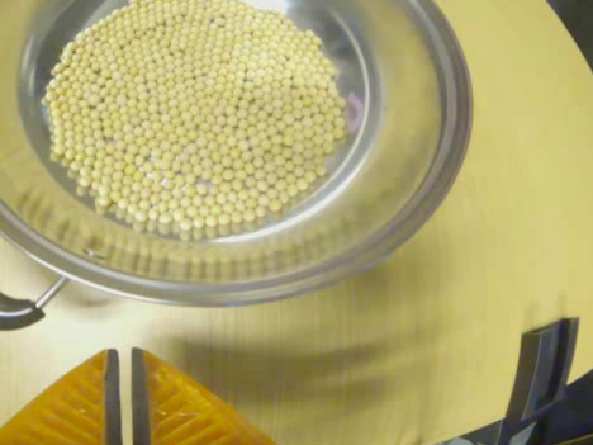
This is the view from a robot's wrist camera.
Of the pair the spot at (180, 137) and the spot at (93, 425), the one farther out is the spot at (180, 137).
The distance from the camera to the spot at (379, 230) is 18 cm.
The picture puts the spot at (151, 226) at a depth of 20 cm.
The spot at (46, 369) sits 18 cm from the camera.
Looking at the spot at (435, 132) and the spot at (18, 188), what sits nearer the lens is the spot at (18, 188).
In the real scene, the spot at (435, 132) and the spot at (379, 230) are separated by 7 cm, point to point.
